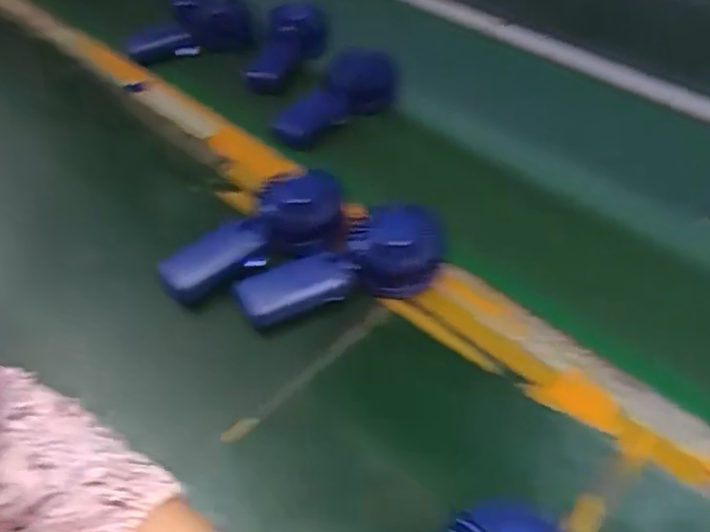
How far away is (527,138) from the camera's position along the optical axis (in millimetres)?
720

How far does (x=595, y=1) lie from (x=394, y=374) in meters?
1.019

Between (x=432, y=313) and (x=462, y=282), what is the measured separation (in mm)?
44

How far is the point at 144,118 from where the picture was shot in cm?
69.9

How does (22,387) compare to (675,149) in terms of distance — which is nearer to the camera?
(22,387)

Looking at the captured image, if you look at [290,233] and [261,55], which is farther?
[261,55]

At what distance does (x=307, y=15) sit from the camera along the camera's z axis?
79.5 centimetres

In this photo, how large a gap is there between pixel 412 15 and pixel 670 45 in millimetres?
670

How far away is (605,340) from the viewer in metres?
0.555

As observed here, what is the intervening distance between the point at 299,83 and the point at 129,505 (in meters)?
0.531

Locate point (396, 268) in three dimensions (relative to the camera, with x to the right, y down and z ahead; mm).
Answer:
(34, 2, 519)

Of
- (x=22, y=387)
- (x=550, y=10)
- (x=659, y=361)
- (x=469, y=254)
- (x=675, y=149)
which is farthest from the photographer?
(x=550, y=10)

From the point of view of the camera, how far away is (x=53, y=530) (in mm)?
329

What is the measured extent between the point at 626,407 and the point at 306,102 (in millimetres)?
457

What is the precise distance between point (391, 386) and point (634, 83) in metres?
0.550

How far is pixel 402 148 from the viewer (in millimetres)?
679

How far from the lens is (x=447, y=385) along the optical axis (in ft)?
1.574

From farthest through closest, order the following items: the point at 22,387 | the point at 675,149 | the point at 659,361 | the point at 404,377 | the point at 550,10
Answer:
the point at 550,10, the point at 675,149, the point at 659,361, the point at 404,377, the point at 22,387

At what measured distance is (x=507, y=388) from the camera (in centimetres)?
47.5

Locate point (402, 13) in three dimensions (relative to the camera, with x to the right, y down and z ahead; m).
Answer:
(0.069, -0.370, 0.903)

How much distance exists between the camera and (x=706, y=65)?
4.376 ft

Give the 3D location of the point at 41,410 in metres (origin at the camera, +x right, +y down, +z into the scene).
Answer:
(-0.190, 0.088, 0.370)

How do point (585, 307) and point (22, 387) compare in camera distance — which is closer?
point (22, 387)
